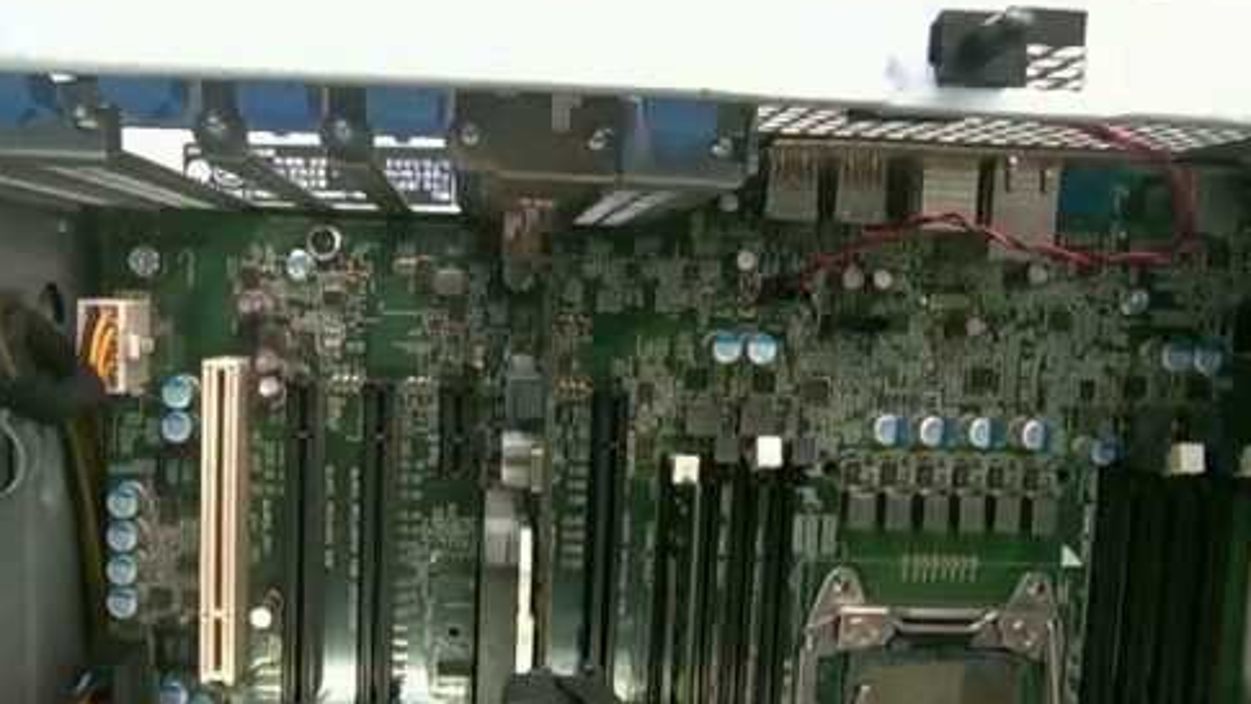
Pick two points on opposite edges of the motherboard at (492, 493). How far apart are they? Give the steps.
Physical size ≈ 27.3 cm
Edge pixels: (109, 481), (1093, 512)
Size in the image = √((1093 − 109)² + (512 − 481)²) = 984 px
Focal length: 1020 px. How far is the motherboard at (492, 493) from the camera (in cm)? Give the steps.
Distance = focal length × physical size / size in the image = 1020 × 27.3 / 984 = 28.3 cm
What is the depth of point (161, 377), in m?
0.273
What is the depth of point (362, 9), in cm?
12.1
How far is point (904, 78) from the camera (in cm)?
12.5
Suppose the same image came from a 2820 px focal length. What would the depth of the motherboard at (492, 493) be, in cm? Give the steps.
Distance = focal length × physical size / size in the image = 2820 × 27.3 / 984 = 78.2 cm
